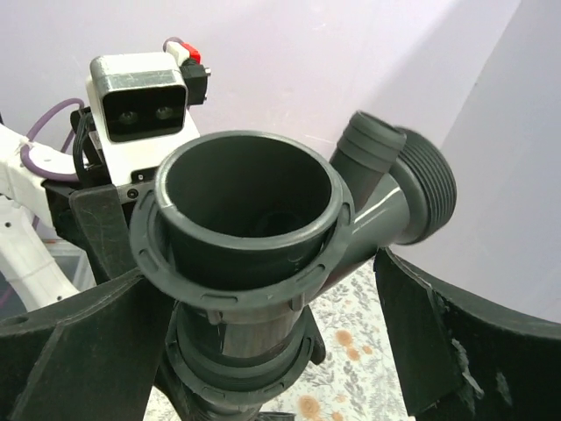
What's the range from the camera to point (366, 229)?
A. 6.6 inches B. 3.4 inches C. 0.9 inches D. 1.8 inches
A

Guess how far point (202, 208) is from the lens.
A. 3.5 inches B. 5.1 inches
B

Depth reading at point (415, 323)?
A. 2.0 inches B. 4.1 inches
B

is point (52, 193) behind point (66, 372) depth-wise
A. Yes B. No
A

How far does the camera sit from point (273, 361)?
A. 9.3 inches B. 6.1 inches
B

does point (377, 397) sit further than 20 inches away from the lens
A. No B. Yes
B

